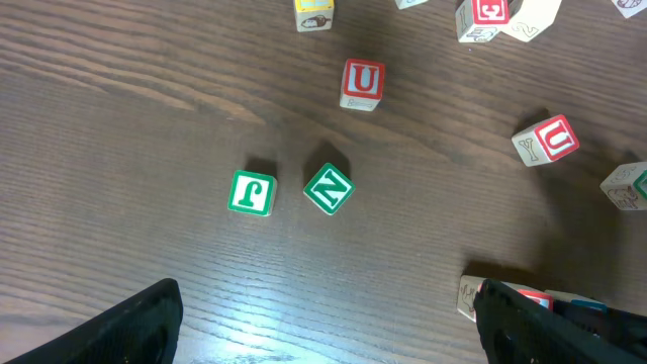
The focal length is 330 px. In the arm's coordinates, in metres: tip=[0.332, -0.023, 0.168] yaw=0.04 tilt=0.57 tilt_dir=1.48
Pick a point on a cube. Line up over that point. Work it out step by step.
Cube: at (362, 79)
Spot straight below the gripper: (306, 246)
Gap right in the image ~ 0.040 m
Gap up in the image ~ 0.130 m
Image right, in the arm's axes = (cos(yaw), sin(yaw)) = (cos(0.04), sin(0.04)) = (0.999, 0.040)
Image up, in the arm's axes = (-sin(yaw), cos(yaw)) = (-0.040, 0.999)
Move = gap right * image right + gap up * image up = 0.040 * (0.999, 0.040) + 0.130 * (-0.040, 0.999) = (0.035, 0.131) m
New position = tip + move = (0.332, -0.023) + (0.035, 0.131) = (0.367, 0.108) m
Length of the move = sqrt(0.035**2 + 0.131**2) = 0.136 m
Lined up before the move (within 0.02 m)? 0.136 >= 0.02, so no
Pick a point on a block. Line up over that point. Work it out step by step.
Block: at (547, 142)
Spot straight below the gripper: (306, 246)
Gap right in the image ~ 0.190 m
Gap up in the image ~ 0.085 m
Image right, in the arm's axes = (cos(yaw), sin(yaw)) = (cos(0.04), sin(0.04)) = (0.999, 0.040)
Image up, in the arm's axes = (-sin(yaw), cos(yaw)) = (-0.040, 0.999)
Move = gap right * image right + gap up * image up = 0.190 * (0.999, 0.040) + 0.085 * (-0.040, 0.999) = (0.186, 0.093) m
New position = tip + move = (0.332, -0.023) + (0.186, 0.093) = (0.518, 0.070) m
Length of the move = sqrt(0.186**2 + 0.093**2) = 0.208 m
Lined up before the move (within 0.02 m)? 0.208 >= 0.02, so no
